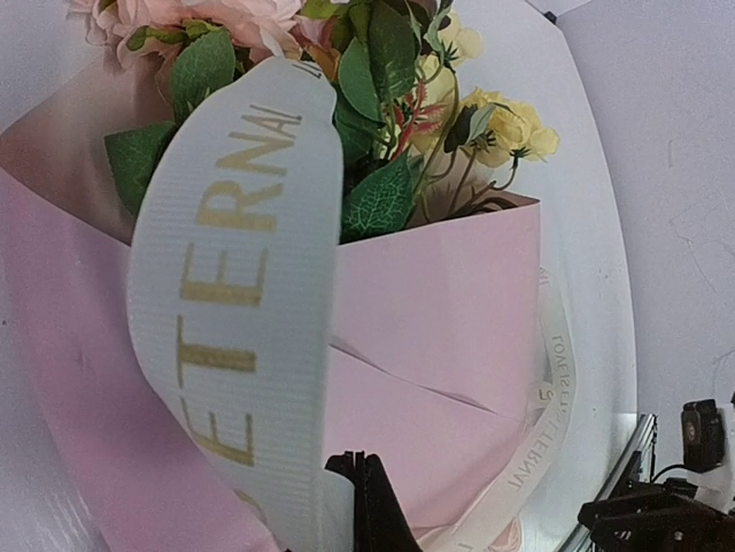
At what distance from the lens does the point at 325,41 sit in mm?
153

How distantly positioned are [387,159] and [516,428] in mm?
170

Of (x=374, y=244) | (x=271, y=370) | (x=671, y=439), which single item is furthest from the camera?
(x=671, y=439)

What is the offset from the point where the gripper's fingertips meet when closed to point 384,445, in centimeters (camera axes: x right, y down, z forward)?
(1.0, 1.6, 4.7)

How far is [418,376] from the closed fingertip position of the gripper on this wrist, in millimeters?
71

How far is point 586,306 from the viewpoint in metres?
0.390

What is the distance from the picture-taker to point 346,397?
130mm

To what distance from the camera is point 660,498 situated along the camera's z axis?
20.6 cm

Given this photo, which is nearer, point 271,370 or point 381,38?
point 271,370

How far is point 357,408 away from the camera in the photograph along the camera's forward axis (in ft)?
0.441

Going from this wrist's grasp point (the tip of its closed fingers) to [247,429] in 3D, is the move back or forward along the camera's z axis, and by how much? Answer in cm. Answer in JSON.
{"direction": "back", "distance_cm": 4.0}

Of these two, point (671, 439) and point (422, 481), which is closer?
point (422, 481)

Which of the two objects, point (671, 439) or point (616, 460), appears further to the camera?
point (671, 439)

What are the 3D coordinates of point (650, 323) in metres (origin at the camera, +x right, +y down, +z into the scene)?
(0.495, 0.092, 0.529)

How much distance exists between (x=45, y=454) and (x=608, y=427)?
0.574 metres

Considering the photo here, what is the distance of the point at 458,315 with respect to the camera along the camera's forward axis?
0.594ft

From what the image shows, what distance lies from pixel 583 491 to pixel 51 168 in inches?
22.05

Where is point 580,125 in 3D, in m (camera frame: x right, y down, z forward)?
(0.320, -0.205, 0.475)

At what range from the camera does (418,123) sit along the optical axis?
155 millimetres

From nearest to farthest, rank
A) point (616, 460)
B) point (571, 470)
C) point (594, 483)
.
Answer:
point (571, 470), point (594, 483), point (616, 460)

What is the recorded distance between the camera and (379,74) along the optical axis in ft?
0.489

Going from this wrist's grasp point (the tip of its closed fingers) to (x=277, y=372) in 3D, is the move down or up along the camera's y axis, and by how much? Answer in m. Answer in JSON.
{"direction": "up", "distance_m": 0.037}

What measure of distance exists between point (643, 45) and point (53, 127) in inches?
29.68

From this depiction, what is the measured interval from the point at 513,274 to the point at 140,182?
18.8 centimetres

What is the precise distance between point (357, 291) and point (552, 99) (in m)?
0.437

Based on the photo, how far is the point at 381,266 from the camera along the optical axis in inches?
5.81

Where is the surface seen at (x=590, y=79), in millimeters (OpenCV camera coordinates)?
(407, -329, 545)
